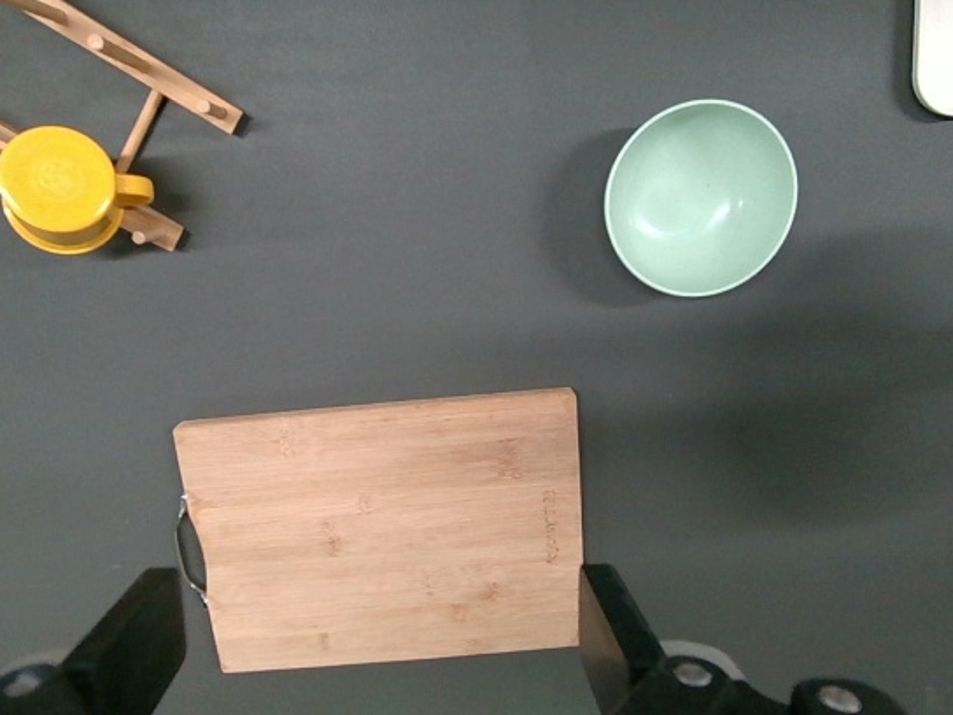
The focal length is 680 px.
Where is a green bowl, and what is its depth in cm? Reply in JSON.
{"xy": [703, 183], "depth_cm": 50.8}
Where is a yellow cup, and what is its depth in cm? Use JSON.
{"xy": [63, 195], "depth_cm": 42.0}
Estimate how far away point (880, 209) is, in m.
0.525
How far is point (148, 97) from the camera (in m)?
0.504
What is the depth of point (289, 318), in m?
0.547
